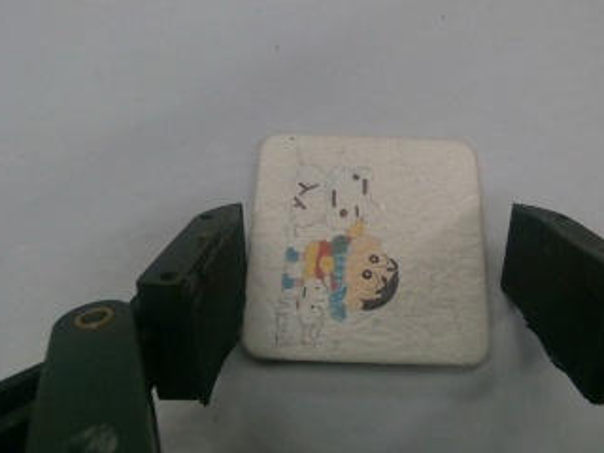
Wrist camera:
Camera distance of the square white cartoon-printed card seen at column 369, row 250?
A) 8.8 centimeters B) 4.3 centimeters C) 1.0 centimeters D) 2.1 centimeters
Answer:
A)
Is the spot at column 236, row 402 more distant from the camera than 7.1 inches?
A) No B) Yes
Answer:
A)
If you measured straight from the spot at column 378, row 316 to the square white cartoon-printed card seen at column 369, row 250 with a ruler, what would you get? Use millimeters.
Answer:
14 millimeters
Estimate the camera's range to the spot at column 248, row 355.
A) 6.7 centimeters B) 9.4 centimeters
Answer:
B)
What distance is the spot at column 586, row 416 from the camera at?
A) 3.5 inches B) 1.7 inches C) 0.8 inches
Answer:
A)
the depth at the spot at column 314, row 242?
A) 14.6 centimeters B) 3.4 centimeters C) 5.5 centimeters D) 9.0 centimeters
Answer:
D)
